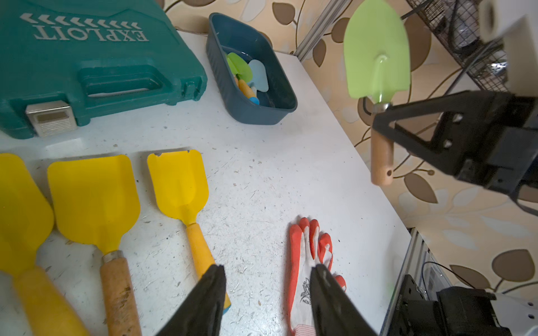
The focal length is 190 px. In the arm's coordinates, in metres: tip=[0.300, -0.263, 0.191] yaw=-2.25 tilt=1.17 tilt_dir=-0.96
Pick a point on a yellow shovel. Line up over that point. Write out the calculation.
Yellow shovel: at (58, 319)
Going straight down, the gripper lands at: (184, 294)
Offset right in the image: about -0.099 m
Offset up in the image: about -0.019 m
Image right, in the arm's axes = (cos(yaw), sin(yaw)) = (cos(-2.25), sin(-2.25)) = (-0.628, -0.778)
Image up, in the arm's axes = (-sin(yaw), cos(yaw)) = (0.778, -0.628)
Move = offset right * image right + offset up * image up = -0.099 * (-0.628, -0.778) + (-0.019) * (0.778, -0.628) = (0.047, 0.089) m
New position = tip + move = (0.300, -0.263) + (0.047, 0.089) = (0.347, -0.174) m
Length of the move = sqrt(0.047^2 + 0.089^2) = 0.101 m
Already lined up (within 0.02 m)? 0.101 >= 0.02, so no
